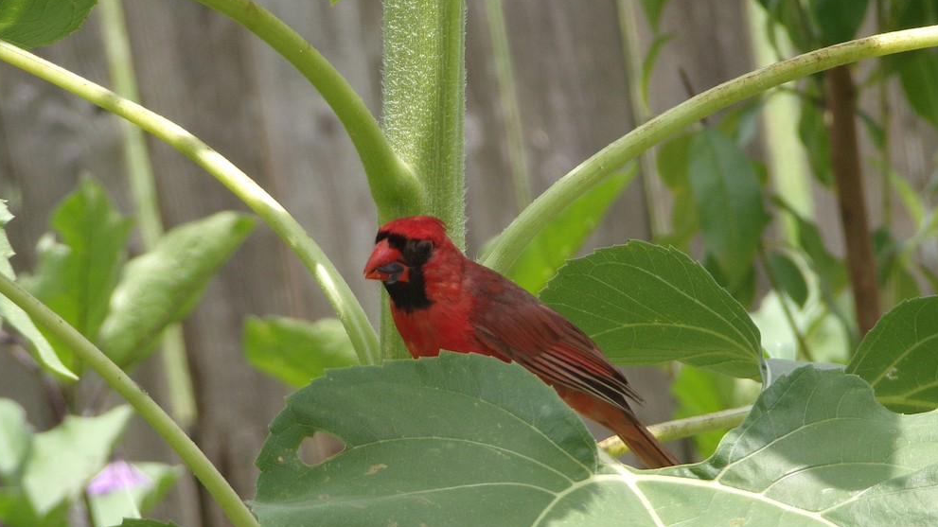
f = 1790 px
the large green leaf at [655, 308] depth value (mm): 949
